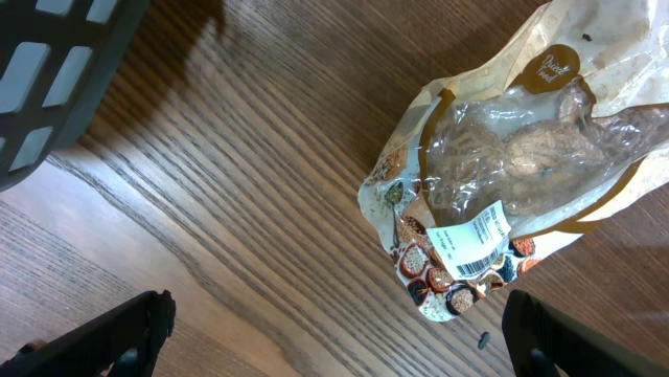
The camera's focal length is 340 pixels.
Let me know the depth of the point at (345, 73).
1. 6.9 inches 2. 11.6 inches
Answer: 1
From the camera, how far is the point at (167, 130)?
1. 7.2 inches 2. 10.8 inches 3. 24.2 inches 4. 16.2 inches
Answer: 1
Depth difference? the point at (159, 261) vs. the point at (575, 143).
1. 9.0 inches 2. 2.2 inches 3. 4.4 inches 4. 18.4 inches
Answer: 2
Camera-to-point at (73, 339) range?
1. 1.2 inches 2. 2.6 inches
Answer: 2
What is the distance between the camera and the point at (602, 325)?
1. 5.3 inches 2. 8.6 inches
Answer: 2
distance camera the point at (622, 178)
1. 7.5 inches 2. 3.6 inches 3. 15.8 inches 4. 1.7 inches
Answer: 1
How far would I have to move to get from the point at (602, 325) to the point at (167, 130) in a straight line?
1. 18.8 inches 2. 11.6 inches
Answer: 2
